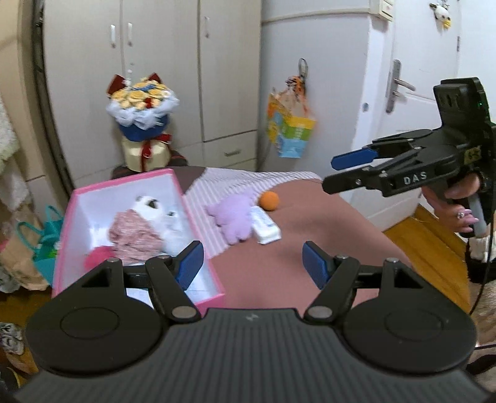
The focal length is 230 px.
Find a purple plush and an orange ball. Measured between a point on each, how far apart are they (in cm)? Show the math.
Purple plush: pixel (232, 217), depth ~ 41.9 cm
Orange ball: pixel (269, 201), depth ~ 48.4 cm
Offset across the image ~ 7.7 cm
Depth offset = 48.4 - 41.9 = 6.5 cm
Distance = sqrt(offset across the image**2 + depth offset**2) = sqrt(7.7**2 + 6.5**2) = 10.1 cm
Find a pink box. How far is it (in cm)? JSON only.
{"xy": [124, 185], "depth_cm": 38.4}
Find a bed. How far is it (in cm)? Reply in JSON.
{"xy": [309, 223], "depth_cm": 46.8}
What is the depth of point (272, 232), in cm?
41.7
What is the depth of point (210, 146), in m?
1.190
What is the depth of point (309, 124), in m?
0.865
